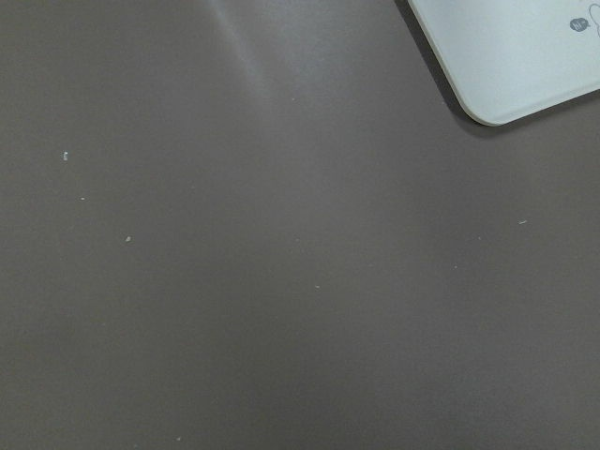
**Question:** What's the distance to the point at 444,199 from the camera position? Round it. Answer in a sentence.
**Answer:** The camera sees the point at 444,199 at a depth of 42 cm.

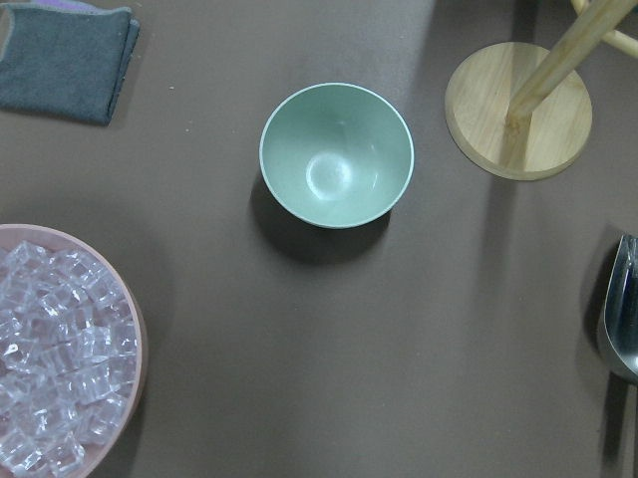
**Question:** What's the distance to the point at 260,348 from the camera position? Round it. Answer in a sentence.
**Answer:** The camera sees the point at 260,348 at a depth of 41 cm.

